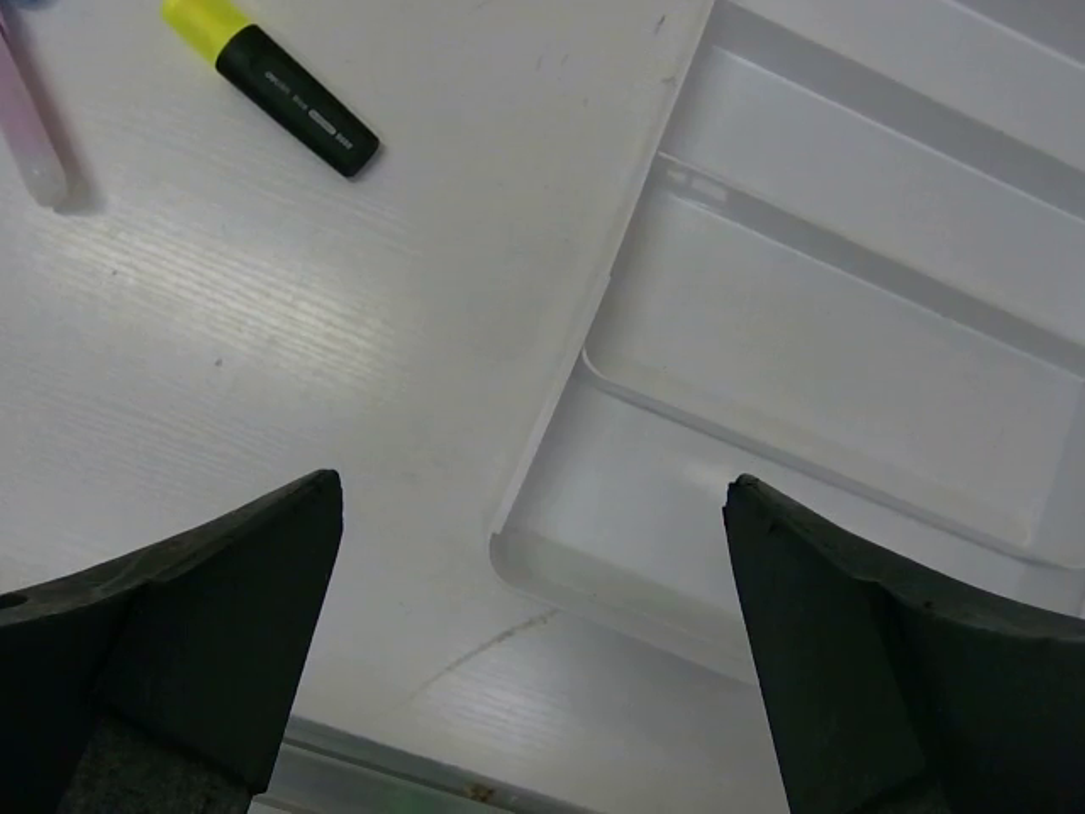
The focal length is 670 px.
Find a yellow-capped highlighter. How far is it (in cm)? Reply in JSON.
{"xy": [322, 134], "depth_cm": 29.5}
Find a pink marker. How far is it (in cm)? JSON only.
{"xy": [43, 173], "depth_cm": 28.7}
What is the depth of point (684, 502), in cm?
31.9
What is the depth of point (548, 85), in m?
0.32
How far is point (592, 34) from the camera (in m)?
0.32
